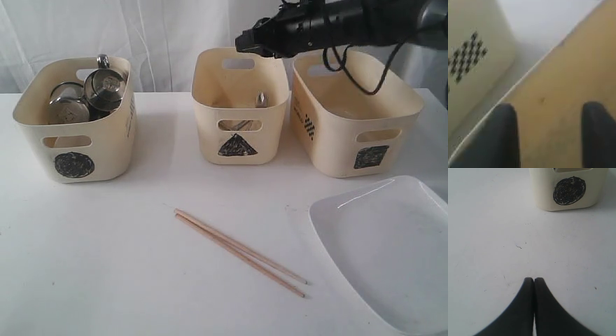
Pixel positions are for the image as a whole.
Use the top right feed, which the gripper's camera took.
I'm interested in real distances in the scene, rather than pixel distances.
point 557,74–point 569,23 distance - 9 inches.
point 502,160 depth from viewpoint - 4 inches.
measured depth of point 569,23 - 19 inches.
